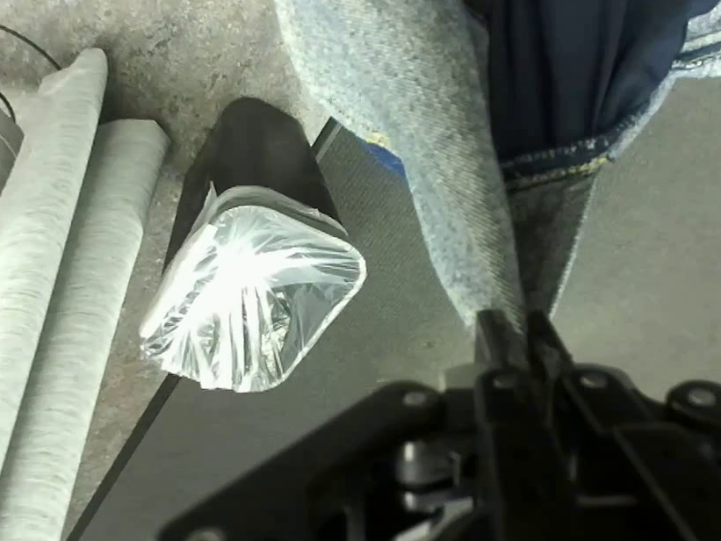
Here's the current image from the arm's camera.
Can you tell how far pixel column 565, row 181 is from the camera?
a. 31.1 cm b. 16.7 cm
b.
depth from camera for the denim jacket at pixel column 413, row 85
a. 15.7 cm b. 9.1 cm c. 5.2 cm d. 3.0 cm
a.
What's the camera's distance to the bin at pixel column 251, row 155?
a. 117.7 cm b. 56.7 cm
a.
